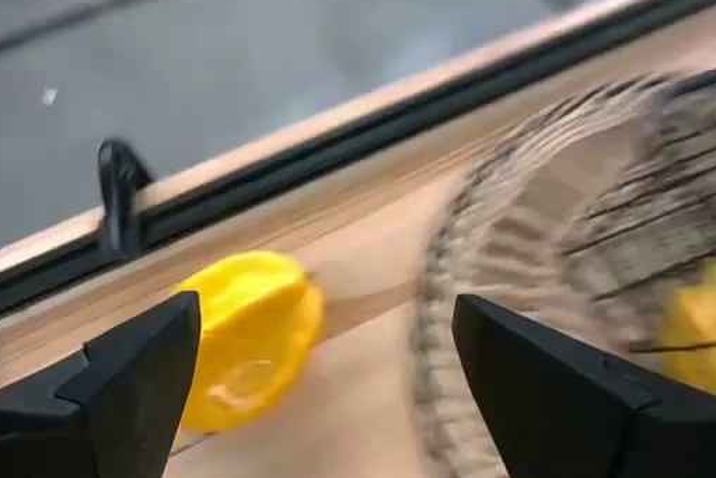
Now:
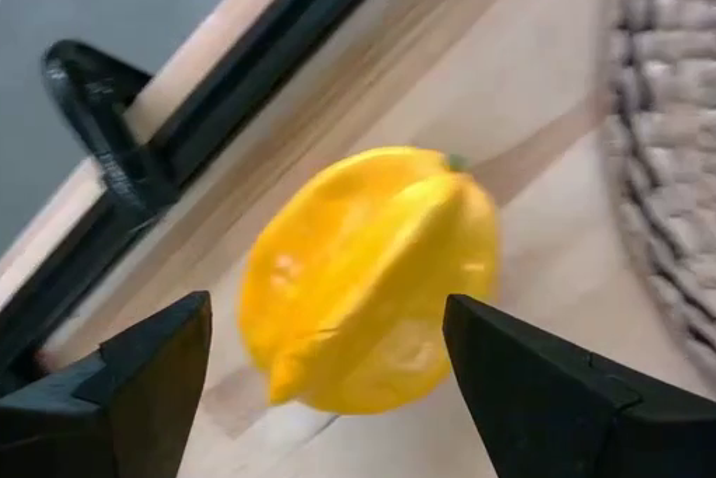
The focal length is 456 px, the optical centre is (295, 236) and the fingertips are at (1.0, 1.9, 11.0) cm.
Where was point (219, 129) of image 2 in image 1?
[183, 223]
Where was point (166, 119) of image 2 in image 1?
[153, 205]
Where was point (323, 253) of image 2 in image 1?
[213, 296]
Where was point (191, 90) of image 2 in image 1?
[173, 196]
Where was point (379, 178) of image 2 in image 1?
[263, 269]
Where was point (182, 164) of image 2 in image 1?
[154, 234]
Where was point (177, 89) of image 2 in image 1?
[166, 192]
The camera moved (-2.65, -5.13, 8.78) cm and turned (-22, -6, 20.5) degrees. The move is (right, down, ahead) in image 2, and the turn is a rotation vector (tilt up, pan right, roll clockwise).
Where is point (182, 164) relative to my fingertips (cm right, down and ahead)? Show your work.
Same point in image 1: (154, 234)
Lens distortion: small
Corrected for the turn = (154, 234) rotated by (22, 6, -20.5) degrees = (174, 101)
Shift in y = 101 - 164 = -63 px
Pixels from centre = 101 - 236 = -135 px
Depth = (focal length * move down - pixels from centre * move ahead) / shift = (456 * (-5.13) - (-135) * 8.78) / (-63) = (-2339.28 - (-1185.3)) / (-63) = -1153.98 / (-63) = 18.3 cm
Right of the camera = (x - centre x) * depth / focal length = (182 - 295) * 18.3 / 456 = -4.5 cm
Down from the camera = (y - centre y) * depth / focal length = (164 - 236) * 18.3 / 456 = -2.9 cm
From the fingertips = (right, down, depth) - fingertips = (-4.5, -2.9, 18.3) - (1.0, 1.9, 11.0) = (-5.5, -4.8, 7.3) cm
Would the fingertips close on that exact spot? no
